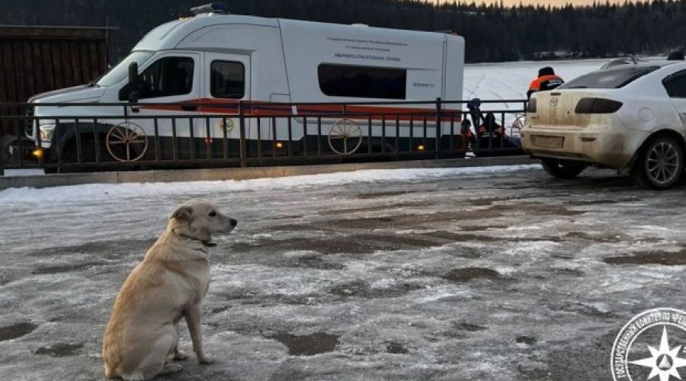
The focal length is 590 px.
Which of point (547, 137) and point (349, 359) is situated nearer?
point (349, 359)

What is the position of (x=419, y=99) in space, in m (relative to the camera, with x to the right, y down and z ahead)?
(1.71, -2.04, 13.20)

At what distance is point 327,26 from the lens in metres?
12.4

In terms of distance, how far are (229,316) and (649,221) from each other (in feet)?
15.6

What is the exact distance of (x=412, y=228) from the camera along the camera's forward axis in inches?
249

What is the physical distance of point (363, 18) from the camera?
52812 mm

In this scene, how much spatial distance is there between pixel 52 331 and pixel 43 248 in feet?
7.72

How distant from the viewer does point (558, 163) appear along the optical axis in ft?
31.9

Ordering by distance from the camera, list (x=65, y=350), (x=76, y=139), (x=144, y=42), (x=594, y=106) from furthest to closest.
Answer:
(x=144, y=42) → (x=76, y=139) → (x=594, y=106) → (x=65, y=350)

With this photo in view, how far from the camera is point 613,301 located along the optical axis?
3922mm

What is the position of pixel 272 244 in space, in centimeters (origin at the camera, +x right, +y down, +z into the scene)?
(-68, 52, 566)

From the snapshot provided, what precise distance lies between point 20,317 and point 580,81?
804 centimetres

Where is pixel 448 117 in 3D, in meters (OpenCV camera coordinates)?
(2.28, -1.57, 12.70)

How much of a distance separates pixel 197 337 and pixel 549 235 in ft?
12.8

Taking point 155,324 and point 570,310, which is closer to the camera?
point 155,324

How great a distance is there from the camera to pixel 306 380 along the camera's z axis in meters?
2.95

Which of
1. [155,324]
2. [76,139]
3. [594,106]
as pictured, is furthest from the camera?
[76,139]

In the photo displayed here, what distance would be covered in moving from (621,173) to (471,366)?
6.29m

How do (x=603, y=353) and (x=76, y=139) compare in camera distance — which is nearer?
(x=603, y=353)

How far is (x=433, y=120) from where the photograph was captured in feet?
41.6

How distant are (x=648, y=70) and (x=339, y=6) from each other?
50.4 metres

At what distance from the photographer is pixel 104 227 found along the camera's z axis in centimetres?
661

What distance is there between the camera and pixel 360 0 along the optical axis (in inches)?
2258
